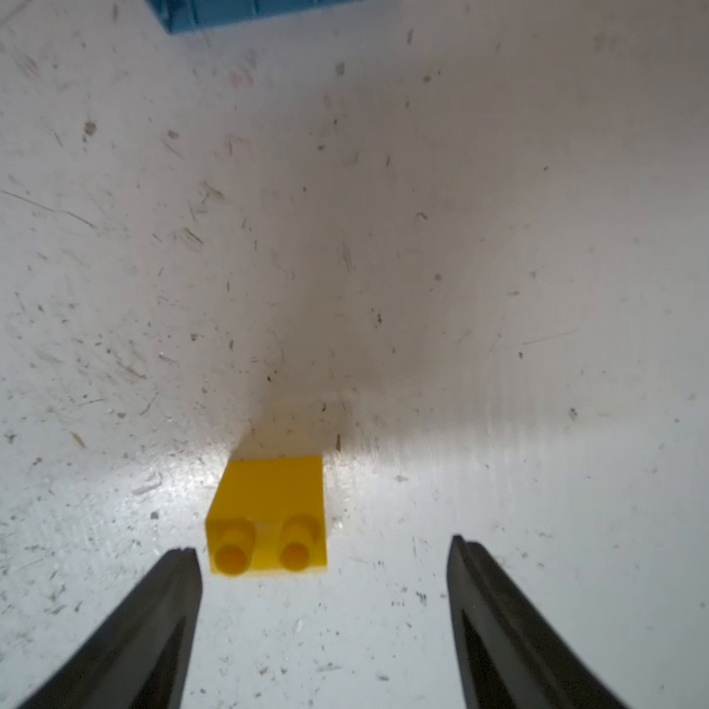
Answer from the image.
To be level with the loose brick at pixel (266, 517), the gripper must still advance 15 mm.
The loose brick at pixel (266, 517) is positioned to the gripper's left.
